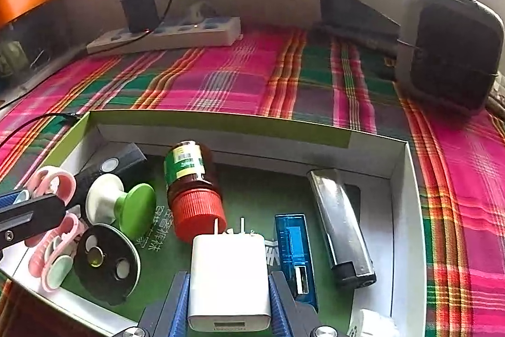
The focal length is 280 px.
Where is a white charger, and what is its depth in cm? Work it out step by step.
Location: (228, 277)
Opposite edges: (190, 275), (267, 274)
Span in the image = √((267 − 190)² + (275 − 274)²) = 77 px
Actual span ≈ 3.2 cm
Distance from the camera = focal length × actual span ÷ span in the image = 280 × 3.2 ÷ 77 = 11.6 cm
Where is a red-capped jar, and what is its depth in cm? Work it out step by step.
Location: (193, 191)
Opposite edges: (167, 196), (217, 184)
Span in the image = √((217 − 167)² + (196 − 184)²) = 51 px
Actual span ≈ 2.8 cm
Distance from the camera = focal length × actual span ÷ span in the image = 280 × 2.8 ÷ 51 = 15.4 cm
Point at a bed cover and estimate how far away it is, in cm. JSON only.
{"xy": [293, 72], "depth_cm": 28.0}
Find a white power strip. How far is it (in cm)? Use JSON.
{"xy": [216, 31], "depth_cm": 33.1}
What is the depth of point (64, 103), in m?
0.304
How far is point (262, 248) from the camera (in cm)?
12.2
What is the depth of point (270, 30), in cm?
37.8
